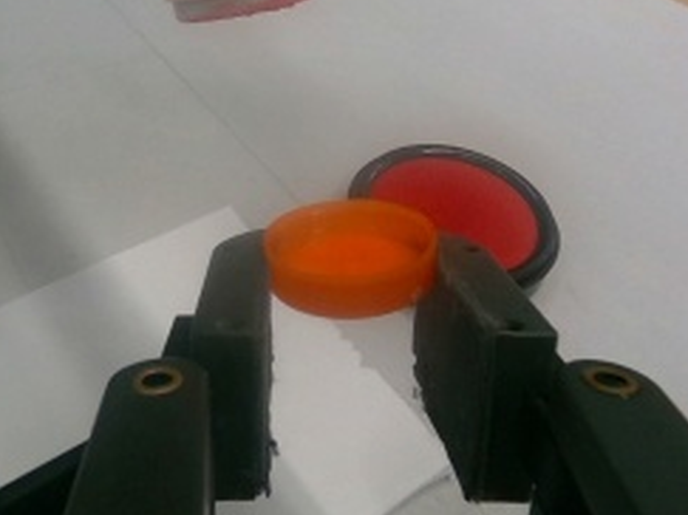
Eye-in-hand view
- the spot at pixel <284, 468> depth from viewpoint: 149 mm.
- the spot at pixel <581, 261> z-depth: 213 mm.
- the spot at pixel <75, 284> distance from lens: 176 mm.
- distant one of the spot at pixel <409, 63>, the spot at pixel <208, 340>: The spot at pixel <409, 63>.
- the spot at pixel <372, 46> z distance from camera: 293 mm.
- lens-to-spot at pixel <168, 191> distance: 208 mm.
